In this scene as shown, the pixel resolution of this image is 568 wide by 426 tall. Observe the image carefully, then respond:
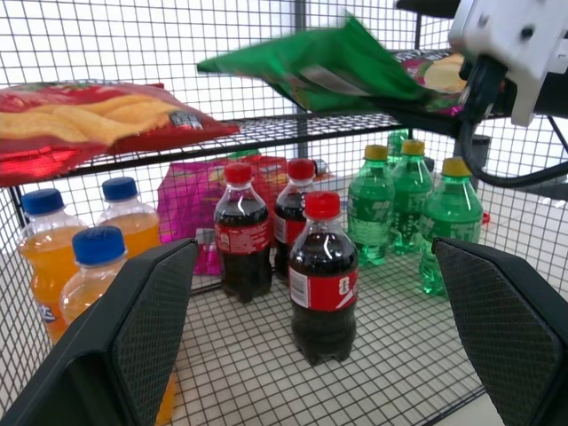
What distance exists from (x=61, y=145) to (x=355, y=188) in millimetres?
337

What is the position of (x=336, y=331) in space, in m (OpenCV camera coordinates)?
(0.044, 0.099, 0.298)

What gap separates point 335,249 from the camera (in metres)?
0.282

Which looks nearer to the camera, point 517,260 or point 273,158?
point 517,260

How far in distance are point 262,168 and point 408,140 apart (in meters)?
0.252

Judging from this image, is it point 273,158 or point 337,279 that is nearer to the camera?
point 337,279

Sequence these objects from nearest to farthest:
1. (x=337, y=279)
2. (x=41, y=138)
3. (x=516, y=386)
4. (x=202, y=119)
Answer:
(x=516, y=386)
(x=41, y=138)
(x=202, y=119)
(x=337, y=279)

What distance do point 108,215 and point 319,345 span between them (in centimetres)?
21.5

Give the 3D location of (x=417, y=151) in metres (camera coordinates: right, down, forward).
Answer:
(0.174, -0.085, 0.455)

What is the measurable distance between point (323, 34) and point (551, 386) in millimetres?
131

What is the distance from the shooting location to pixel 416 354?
0.321m

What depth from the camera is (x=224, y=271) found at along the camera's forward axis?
0.384 meters

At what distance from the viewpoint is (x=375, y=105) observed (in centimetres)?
19.8

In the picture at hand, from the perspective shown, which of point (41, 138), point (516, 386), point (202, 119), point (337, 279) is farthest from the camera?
point (337, 279)

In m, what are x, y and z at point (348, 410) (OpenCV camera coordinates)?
(0.049, 0.151, 0.269)

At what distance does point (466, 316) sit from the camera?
87 mm

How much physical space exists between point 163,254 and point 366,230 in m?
0.374

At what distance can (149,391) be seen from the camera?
0.225 ft

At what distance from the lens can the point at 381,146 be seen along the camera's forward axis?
43.3cm

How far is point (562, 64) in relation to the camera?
0.150 metres

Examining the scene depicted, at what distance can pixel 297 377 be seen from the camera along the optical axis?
30.1 cm

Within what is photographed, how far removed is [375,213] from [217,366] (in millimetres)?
245
